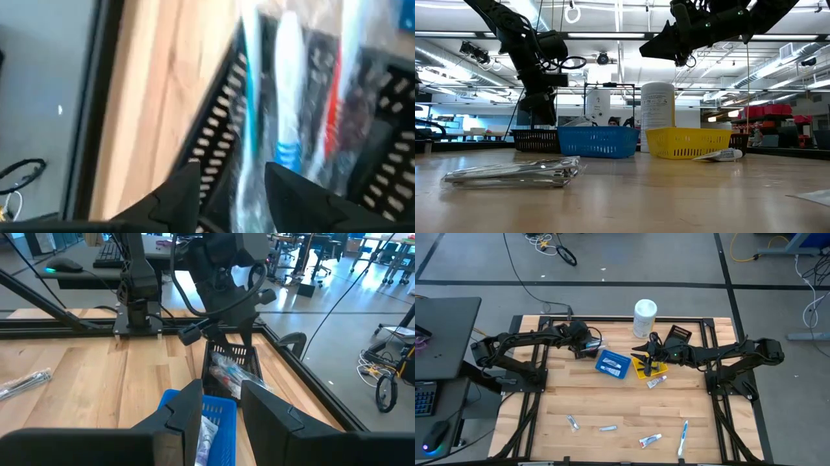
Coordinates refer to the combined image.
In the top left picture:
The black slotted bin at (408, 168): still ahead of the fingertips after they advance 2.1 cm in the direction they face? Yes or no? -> no
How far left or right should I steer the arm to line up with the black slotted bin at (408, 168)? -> right: 9 cm
